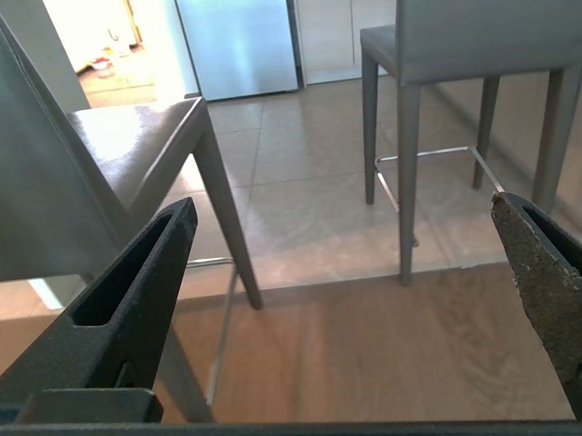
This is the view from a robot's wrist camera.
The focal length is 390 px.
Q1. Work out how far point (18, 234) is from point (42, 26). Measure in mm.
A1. approximately 1090 mm

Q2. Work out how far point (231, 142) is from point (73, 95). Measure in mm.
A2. approximately 767 mm

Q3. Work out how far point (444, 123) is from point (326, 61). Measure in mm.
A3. approximately 950 mm

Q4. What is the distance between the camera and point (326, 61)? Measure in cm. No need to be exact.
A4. approximately 243 cm

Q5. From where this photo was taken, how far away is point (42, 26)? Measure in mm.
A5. approximately 1184 mm

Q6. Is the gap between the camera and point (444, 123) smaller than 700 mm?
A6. no

